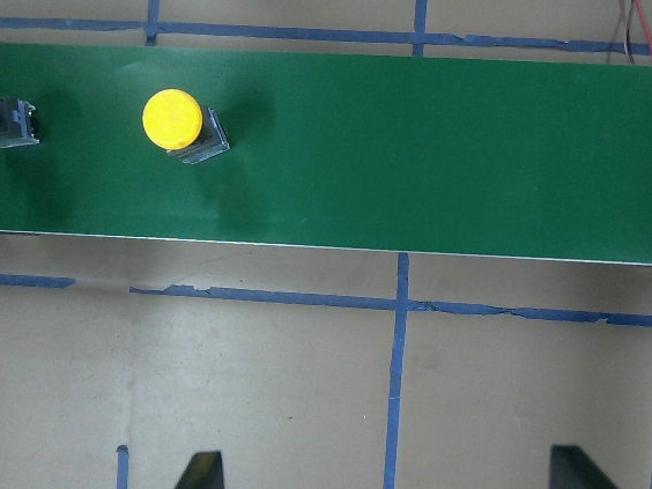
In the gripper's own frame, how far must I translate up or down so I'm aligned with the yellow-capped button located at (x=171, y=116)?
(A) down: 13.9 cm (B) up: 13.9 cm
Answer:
(B) up: 13.9 cm
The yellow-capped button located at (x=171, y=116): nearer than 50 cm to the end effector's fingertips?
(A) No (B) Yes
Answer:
(B) Yes
